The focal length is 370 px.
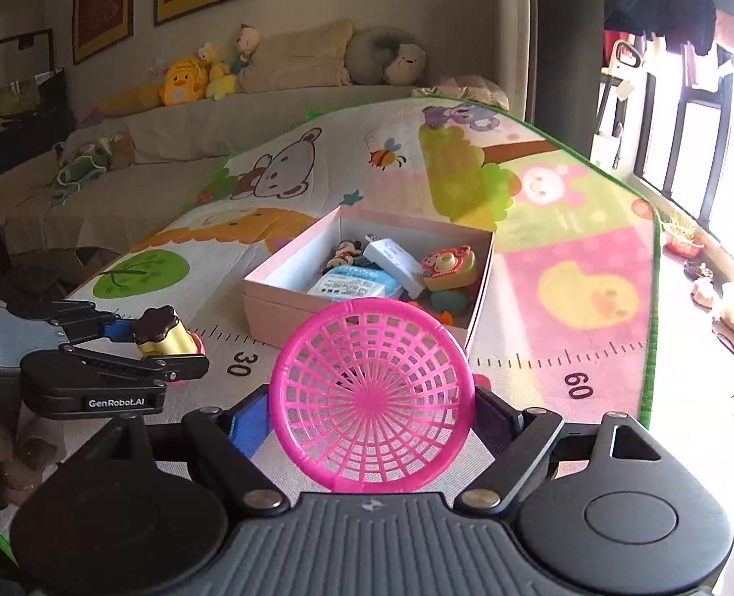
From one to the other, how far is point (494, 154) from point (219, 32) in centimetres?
161.4

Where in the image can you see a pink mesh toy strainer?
[372, 404]

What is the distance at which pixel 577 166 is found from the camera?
1.659 feet

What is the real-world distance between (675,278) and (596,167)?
1.764 m

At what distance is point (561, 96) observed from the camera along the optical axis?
0.914 meters

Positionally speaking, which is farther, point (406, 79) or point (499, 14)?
point (406, 79)

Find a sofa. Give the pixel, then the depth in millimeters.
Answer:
(169, 132), 1462 millimeters

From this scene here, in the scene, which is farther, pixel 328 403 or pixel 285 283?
pixel 285 283

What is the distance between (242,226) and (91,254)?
38.57 inches

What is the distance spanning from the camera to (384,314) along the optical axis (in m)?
0.128

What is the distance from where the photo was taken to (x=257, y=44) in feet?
4.313

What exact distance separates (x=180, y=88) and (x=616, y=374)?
6.452 ft

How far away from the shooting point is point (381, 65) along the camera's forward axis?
48.11 inches

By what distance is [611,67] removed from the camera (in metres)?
1.079

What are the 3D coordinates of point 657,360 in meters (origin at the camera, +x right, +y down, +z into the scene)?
(0.274, 0.058, 0.264)

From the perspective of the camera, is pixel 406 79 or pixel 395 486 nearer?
pixel 395 486

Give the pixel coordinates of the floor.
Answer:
(685, 364)

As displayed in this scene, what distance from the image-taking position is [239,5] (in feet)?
4.128

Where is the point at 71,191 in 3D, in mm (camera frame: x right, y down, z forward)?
(-1339, -487, 1214)

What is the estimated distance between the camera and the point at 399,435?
0.126 m
